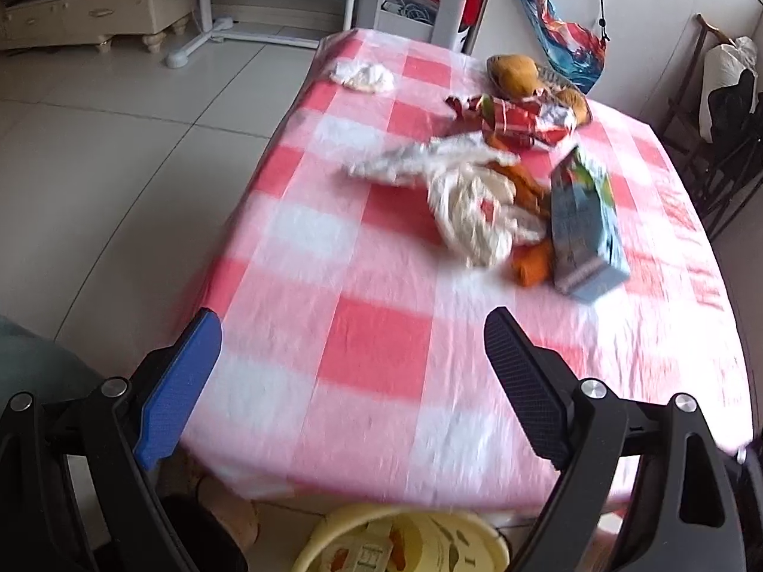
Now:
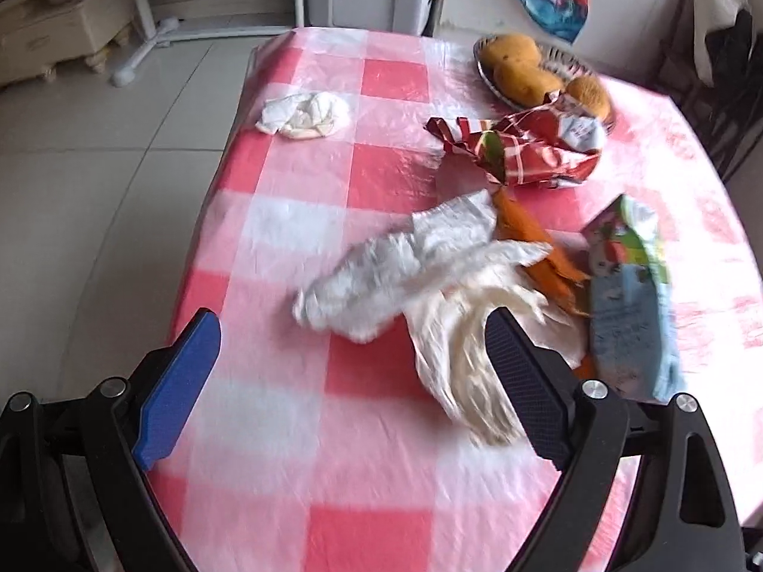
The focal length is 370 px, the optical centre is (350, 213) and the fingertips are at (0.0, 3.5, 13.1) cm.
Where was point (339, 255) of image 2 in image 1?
[379, 153]
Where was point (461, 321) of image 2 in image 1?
[457, 186]
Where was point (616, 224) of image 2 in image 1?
[571, 161]
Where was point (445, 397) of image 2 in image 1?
[444, 220]
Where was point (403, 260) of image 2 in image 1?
[422, 154]
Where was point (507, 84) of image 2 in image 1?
[507, 83]
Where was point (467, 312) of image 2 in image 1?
[461, 182]
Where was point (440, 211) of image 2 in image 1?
[449, 139]
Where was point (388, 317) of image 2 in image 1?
[411, 173]
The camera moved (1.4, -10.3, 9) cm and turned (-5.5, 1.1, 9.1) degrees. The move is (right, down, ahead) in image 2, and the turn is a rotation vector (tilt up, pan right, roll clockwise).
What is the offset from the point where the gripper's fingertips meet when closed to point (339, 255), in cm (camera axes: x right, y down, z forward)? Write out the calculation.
Same point in image 1: (379, 153)
Lens distortion: small
Corrected for the turn = (379, 153) rotated by (5.5, -1.1, -9.1) degrees = (360, 113)
Parallax in y = 113 − 255 = -142 px
Pixels from centre = 113 − 213 = -100 px
Depth = (focal length × move down − pixels from centre × move ahead) / parallax = (370 × (-10.3) − (-100) × 9) / (-142) = (-3811 − (-900)) / (-142) = -2911 / (-142) = 20.5 cm
Right of the camera = (x − centre x) × depth / focal length = (339 − 350) × 20.5 / 370 = -0.6 cm
Down from the camera = (y − centre y) × depth / focal length = (255 − 213) × 20.5 / 370 = 2.3 cm
Offset = (right, down, depth) − fingertips = (-0.6, 2.3, 20.5) − (0.0, 3.5, 13.1) = (-0.6, -1.2, 7.4) cm
Between the fingers? no
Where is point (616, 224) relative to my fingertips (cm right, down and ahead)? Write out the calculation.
Same point in image 1: (571, 161)
Lens distortion: too large to triangulate
Estimated depth ≈ 17.2 cm
Right of the camera ≈ 15.2 cm
Down from the camera ≈ 0.6 cm
Offset = (right, down, depth) − fingertips = (15.2, 0.6, 17.2) − (0.0, 3.5, 13.1) = (15.2, -2.9, 4.1) cm
Between the fingers? no
